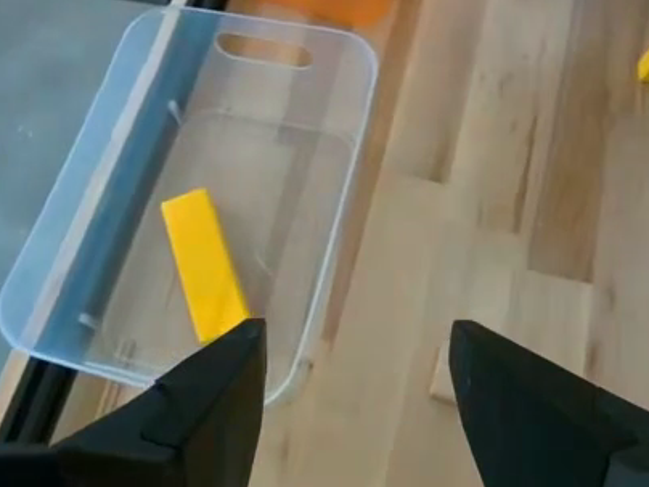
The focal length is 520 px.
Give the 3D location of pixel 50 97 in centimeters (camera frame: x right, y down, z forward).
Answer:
(-75.2, -40.1, 142.1)

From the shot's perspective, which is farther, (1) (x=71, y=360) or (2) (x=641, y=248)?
(2) (x=641, y=248)

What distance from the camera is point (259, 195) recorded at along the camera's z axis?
330 mm

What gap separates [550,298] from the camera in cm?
29.5

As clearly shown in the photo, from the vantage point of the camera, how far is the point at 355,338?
29.3cm

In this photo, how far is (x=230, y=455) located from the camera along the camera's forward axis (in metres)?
0.072

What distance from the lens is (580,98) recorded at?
0.340m

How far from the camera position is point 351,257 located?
1.021ft

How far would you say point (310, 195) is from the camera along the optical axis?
32.8 cm

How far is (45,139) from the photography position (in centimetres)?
137.0

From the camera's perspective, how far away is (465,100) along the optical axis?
34.6 centimetres

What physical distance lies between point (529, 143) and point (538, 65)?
6.2 cm

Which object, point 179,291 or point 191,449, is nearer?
point 191,449

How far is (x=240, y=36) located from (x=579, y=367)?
1.004 feet

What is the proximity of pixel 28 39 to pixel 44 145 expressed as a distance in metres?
0.380

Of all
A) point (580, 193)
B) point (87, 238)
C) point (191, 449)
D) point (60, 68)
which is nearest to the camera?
point (191, 449)

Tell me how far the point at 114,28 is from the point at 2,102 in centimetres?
37.3

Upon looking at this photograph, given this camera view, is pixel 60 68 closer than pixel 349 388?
No

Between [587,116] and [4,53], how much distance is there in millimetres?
1654

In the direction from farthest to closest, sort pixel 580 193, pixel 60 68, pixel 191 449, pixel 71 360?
pixel 60 68
pixel 580 193
pixel 71 360
pixel 191 449

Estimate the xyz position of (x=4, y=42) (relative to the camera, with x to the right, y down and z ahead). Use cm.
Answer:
(-93.4, -58.5, 150.6)

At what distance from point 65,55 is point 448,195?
4.899 feet

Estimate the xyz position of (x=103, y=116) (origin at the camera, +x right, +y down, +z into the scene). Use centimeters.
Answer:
(-12.4, -7.1, 29.0)
